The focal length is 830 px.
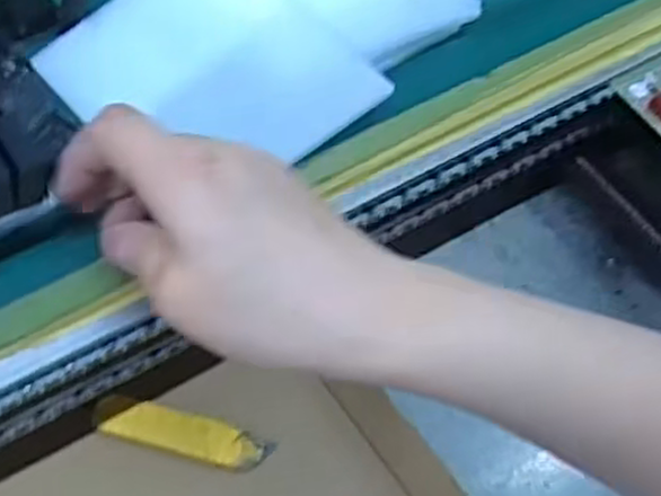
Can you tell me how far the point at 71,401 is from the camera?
1.127 ft

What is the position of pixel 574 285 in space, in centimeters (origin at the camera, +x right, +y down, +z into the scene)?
(13.9, 2.6, 53.6)

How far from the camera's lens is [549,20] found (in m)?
0.47

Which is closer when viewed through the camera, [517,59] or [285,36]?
[285,36]

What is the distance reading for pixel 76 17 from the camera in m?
0.40

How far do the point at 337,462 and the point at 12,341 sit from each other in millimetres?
185

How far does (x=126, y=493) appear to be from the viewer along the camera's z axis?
1.295 ft

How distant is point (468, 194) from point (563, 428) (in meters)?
0.20

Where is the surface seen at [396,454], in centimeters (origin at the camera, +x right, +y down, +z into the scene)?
(3.2, 10.5, 42.3)

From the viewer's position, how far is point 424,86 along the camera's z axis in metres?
0.43

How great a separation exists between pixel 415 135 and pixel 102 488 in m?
0.23

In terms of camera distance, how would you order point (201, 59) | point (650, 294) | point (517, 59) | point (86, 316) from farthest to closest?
point (650, 294) > point (517, 59) > point (201, 59) > point (86, 316)

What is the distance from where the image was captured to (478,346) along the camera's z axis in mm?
264

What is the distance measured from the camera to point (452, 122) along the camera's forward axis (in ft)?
1.37

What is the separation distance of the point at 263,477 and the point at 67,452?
101 mm

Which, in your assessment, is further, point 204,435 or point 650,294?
point 650,294

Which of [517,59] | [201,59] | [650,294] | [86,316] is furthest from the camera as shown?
[650,294]

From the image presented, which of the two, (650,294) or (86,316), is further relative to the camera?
(650,294)

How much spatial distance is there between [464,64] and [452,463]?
205 mm

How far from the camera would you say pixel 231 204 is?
26.1cm

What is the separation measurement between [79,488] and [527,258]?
0.988 ft

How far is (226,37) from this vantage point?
38.5 cm

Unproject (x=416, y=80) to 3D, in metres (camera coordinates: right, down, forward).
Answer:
(0.037, -0.077, 0.427)
